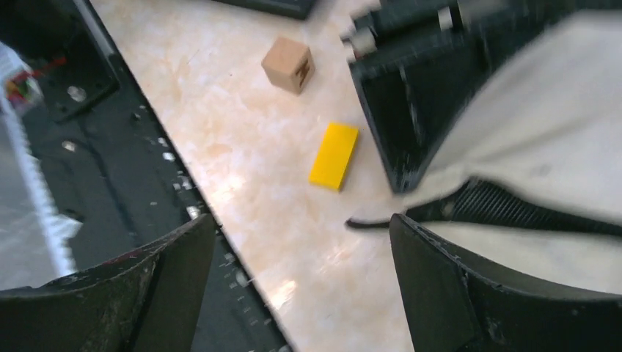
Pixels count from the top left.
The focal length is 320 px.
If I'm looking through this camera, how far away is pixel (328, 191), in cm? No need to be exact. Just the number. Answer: 24
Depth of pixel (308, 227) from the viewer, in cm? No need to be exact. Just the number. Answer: 24
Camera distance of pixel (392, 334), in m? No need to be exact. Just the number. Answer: 0.21
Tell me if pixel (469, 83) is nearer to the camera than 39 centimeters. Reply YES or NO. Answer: YES
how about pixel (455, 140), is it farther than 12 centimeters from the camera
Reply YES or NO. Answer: YES
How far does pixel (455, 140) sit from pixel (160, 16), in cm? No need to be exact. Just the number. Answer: 32
